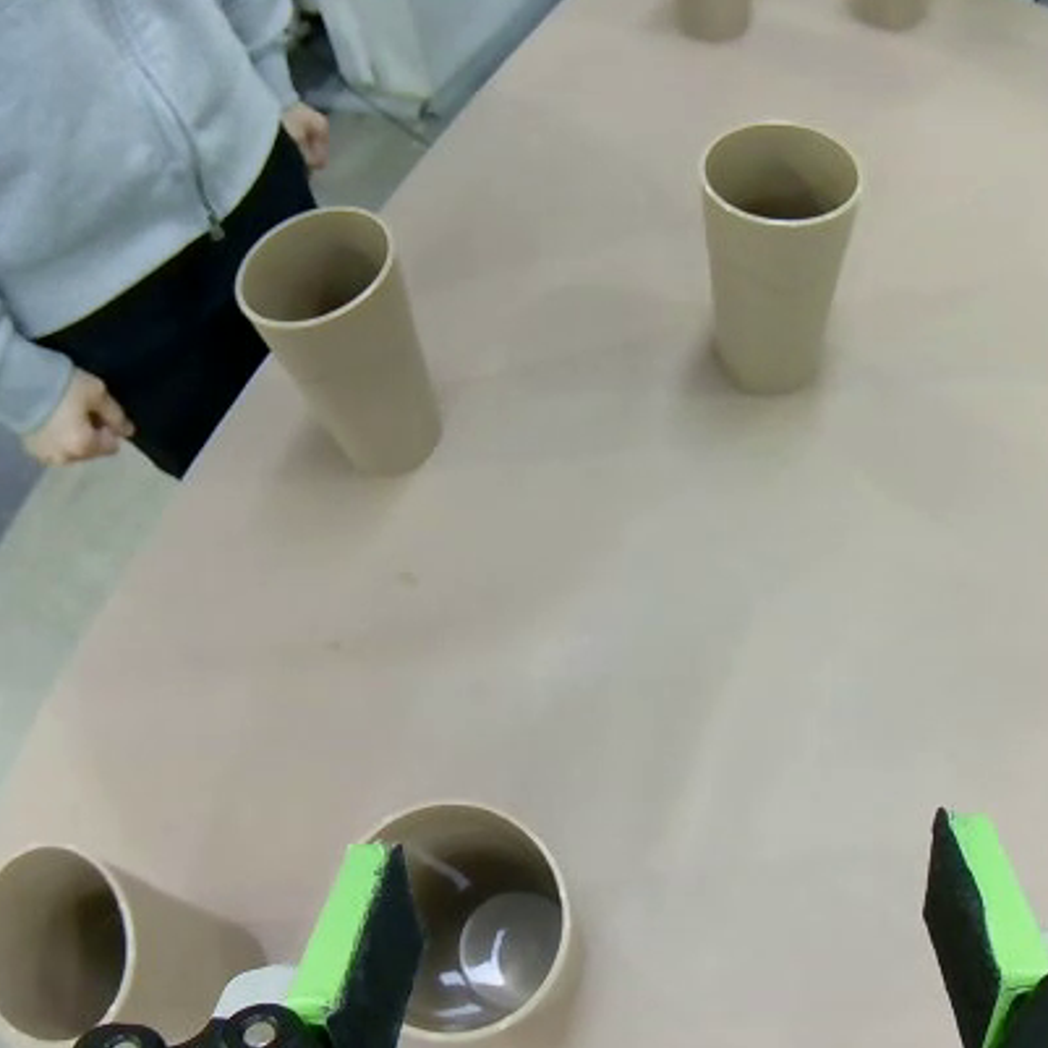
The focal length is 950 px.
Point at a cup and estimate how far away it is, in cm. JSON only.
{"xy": [367, 409], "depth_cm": 52.6}
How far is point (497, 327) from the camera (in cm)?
64.2
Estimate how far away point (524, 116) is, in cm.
75.0
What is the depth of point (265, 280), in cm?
48.4
